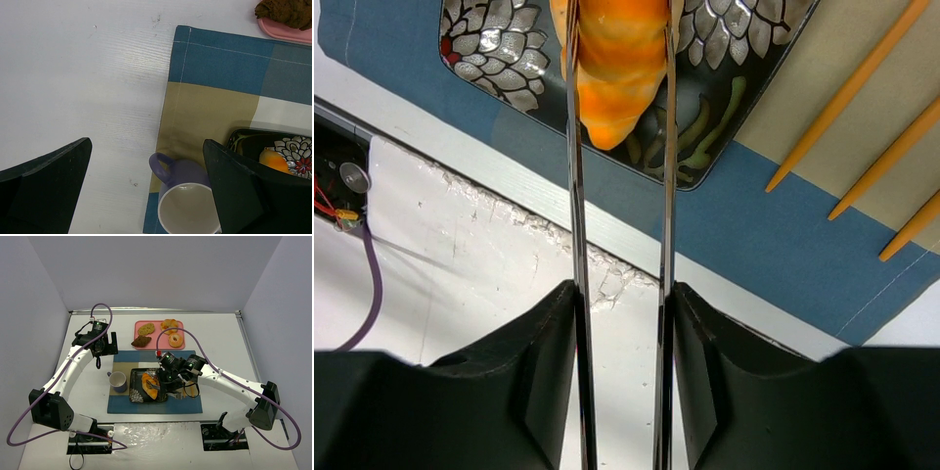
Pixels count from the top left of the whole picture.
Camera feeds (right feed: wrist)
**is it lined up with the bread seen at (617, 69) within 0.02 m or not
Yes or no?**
No

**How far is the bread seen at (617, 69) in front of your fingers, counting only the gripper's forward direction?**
0.104 m ahead.

